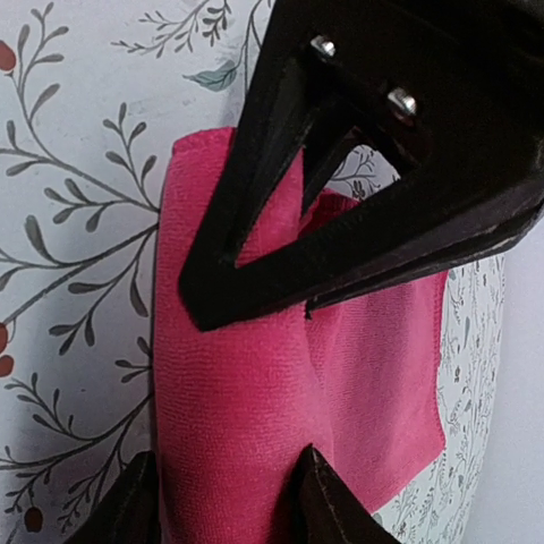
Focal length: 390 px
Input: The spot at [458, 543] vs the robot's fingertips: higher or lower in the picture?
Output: lower
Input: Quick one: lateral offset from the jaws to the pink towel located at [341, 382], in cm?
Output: 4.7 centimeters to the right
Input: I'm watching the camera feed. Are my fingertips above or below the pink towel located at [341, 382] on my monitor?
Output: below
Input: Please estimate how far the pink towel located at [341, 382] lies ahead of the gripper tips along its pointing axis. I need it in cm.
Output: 5.0 centimeters
